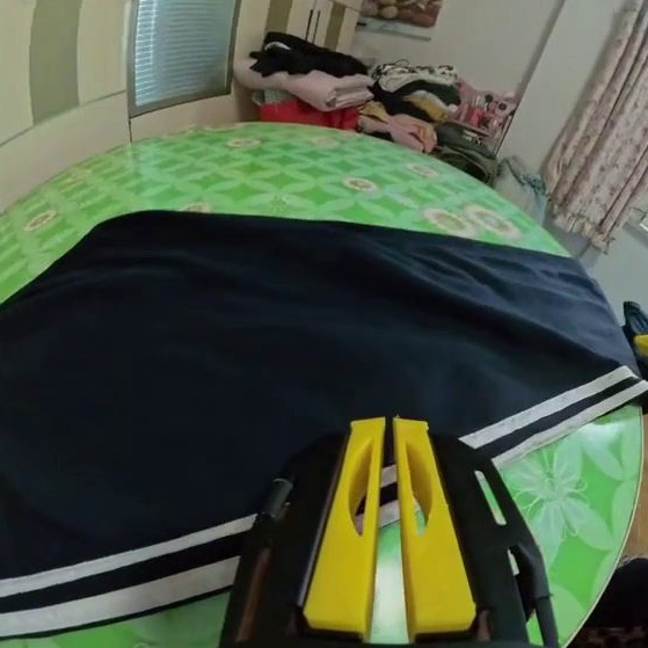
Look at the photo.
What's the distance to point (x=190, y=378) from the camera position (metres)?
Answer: Its depth is about 0.235 metres.
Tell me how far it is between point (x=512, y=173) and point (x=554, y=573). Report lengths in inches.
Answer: My estimate is 88.2 inches.
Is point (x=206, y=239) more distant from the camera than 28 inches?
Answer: No.
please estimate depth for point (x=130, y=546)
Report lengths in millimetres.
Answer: Depth: 143 millimetres.
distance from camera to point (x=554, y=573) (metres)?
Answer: Its depth is about 0.154 metres.
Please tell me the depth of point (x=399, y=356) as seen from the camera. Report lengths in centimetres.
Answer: Roughly 27.9 centimetres from the viewpoint.
